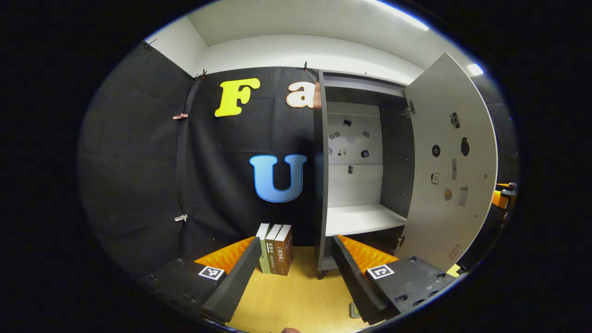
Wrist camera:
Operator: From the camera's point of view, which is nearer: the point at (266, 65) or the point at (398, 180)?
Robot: The point at (398, 180), by the look of it.
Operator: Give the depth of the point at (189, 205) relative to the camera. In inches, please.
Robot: I'd estimate 28.3 inches.
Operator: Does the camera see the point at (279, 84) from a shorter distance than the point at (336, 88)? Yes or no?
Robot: No
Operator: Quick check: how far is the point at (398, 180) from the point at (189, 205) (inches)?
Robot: It comes to 45.5 inches.
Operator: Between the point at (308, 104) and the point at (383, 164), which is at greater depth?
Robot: I think the point at (308, 104).
